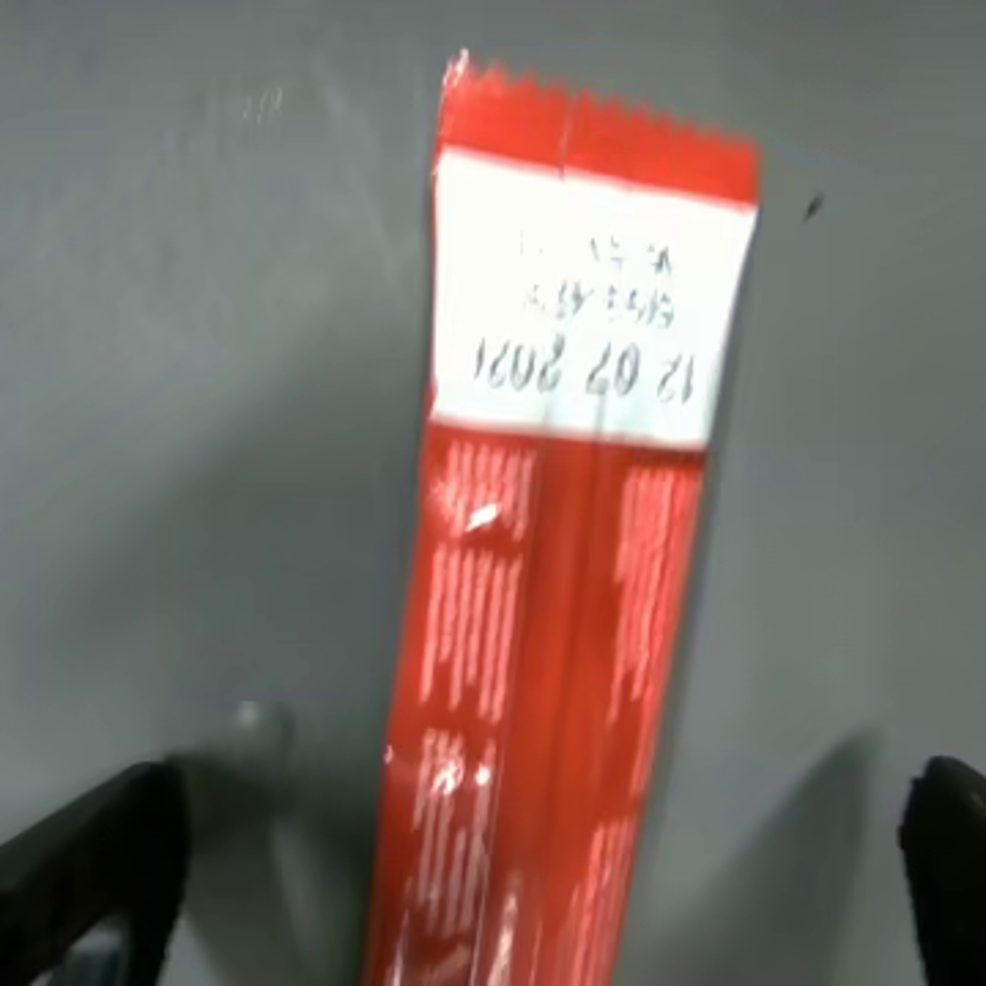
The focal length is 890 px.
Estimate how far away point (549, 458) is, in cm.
9.3
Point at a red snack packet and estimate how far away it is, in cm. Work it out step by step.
Location: (595, 201)
Edges: (419, 522), (692, 546)
Apparent size = sqrt((692 - 419)^2 + (546 - 522)^2) = 274 px
Physical size ≈ 3.1 cm
Distance from the camera = focal length * physical size / apparent size = 890 * 3.1 / 274 = 10.1 cm
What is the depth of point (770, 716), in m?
0.11
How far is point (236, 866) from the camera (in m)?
0.10
